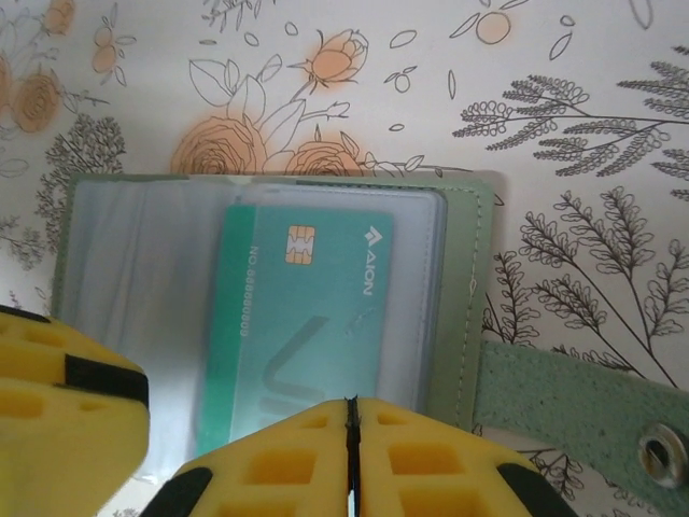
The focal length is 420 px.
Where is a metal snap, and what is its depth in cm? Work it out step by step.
Pixel: (663, 458)
Edge pixels: (663, 424), (663, 486)
Size in pixels = 486 − 424 = 62 px
Actual size ≈ 1.4 cm
Depth = focal length × actual size ÷ size in pixels = 420 × 1.4 ÷ 62 = 9.5 cm
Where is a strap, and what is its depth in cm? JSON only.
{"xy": [589, 409], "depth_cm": 10.1}
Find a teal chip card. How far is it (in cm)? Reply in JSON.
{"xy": [303, 275], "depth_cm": 12.1}
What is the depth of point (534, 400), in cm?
10.5
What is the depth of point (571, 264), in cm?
10.5
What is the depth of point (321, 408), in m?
0.08
